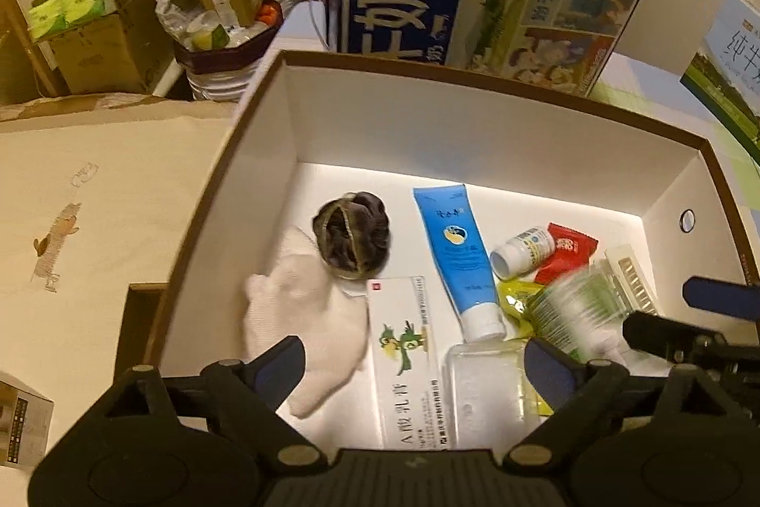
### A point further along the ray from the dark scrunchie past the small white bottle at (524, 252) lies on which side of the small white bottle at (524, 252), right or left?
right

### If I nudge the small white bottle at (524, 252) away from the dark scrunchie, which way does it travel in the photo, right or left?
right

